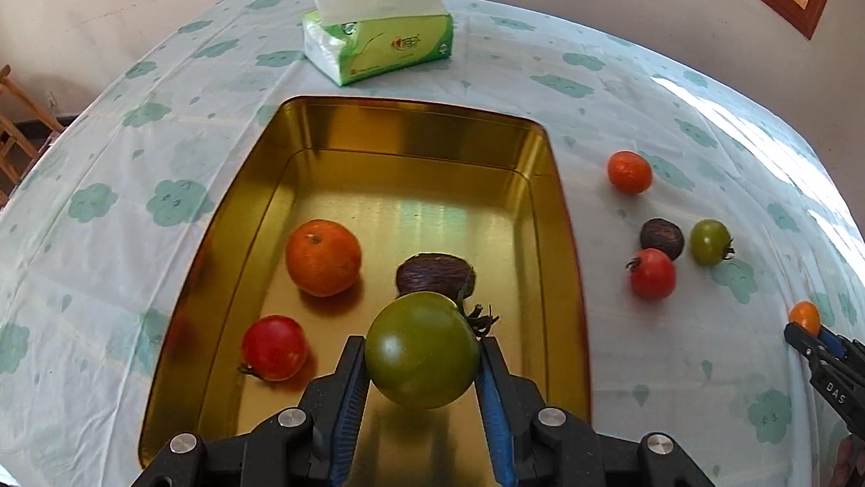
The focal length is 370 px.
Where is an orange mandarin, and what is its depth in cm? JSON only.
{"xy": [324, 257], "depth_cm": 17.7}
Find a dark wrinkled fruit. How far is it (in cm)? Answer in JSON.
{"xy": [434, 274], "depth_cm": 18.1}
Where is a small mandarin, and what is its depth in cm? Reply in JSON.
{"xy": [628, 172], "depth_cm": 24.9}
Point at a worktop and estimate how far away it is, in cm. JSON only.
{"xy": [123, 180], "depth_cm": 23.9}
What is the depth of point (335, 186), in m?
0.244
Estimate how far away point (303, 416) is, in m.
0.076
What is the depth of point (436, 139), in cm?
24.8
